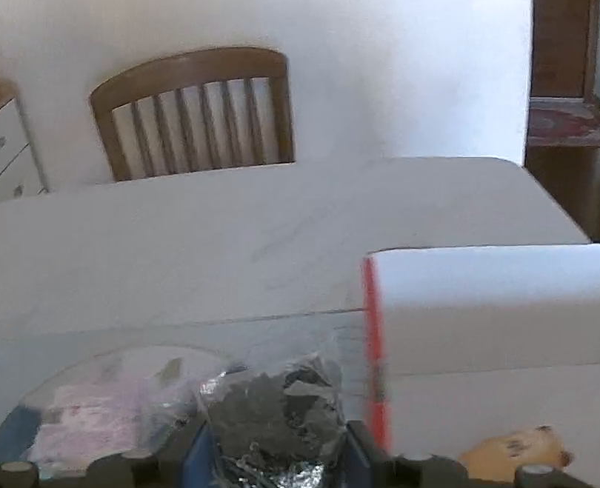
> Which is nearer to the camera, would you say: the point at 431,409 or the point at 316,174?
The point at 431,409.
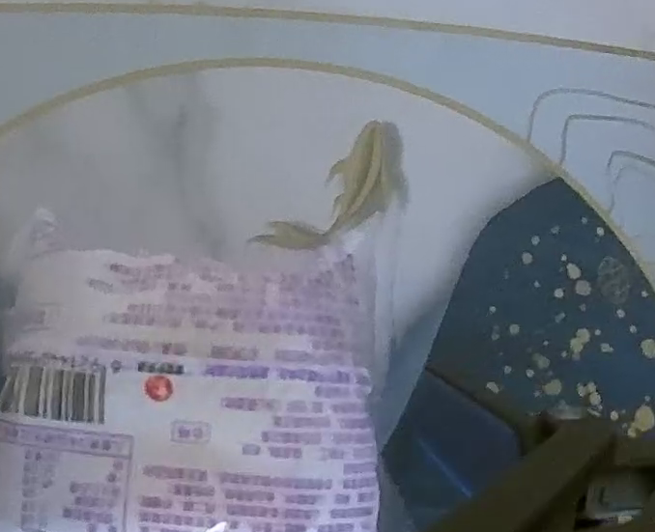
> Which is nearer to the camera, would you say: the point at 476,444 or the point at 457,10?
The point at 476,444.
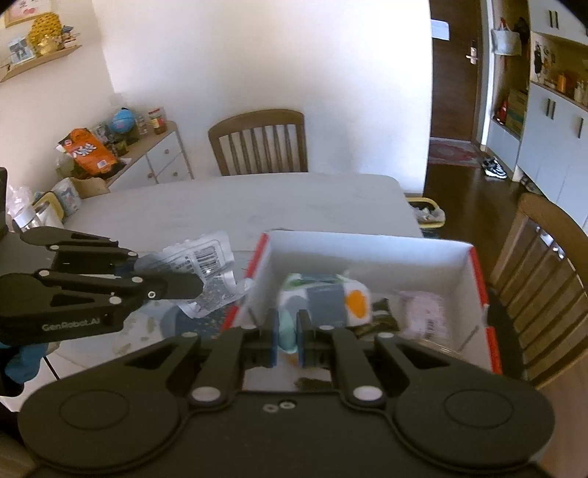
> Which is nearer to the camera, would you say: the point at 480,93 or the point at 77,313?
The point at 77,313.
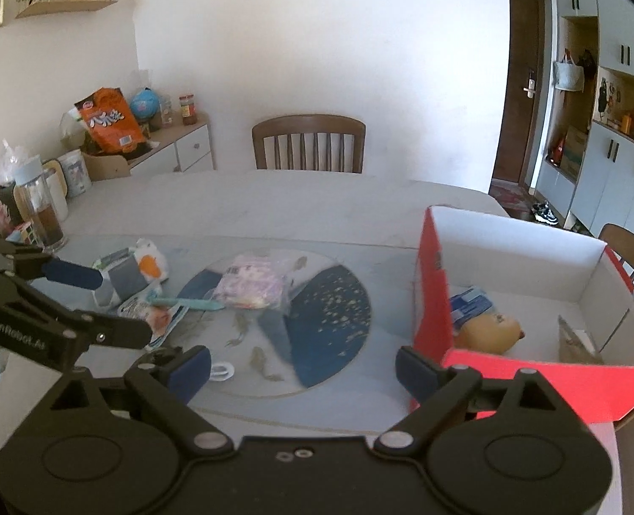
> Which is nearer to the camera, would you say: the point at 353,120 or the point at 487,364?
The point at 487,364.
